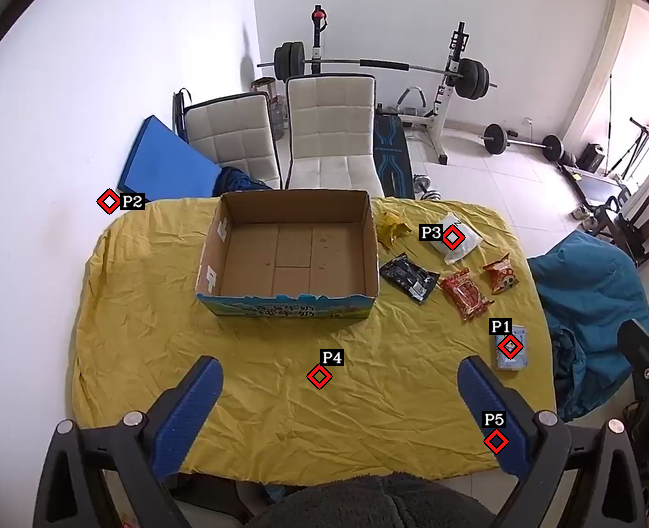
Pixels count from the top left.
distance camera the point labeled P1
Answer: roughly 45.7 centimetres
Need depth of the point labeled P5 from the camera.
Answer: roughly 7.3 centimetres
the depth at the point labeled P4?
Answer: roughly 47.9 centimetres
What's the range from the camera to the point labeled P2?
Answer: roughly 62.4 centimetres
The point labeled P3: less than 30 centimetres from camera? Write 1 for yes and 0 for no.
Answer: 0
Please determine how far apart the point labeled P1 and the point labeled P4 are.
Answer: roughly 38.0 centimetres
